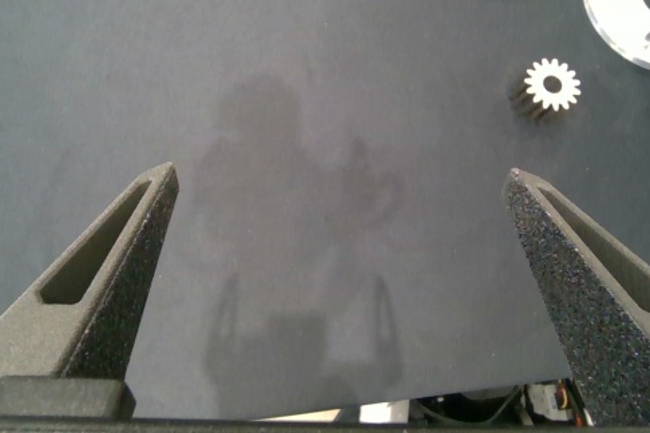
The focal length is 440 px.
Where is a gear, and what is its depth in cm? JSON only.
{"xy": [543, 94], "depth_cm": 31.7}
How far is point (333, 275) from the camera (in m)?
0.305
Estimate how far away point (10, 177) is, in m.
0.309
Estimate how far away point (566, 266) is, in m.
0.094
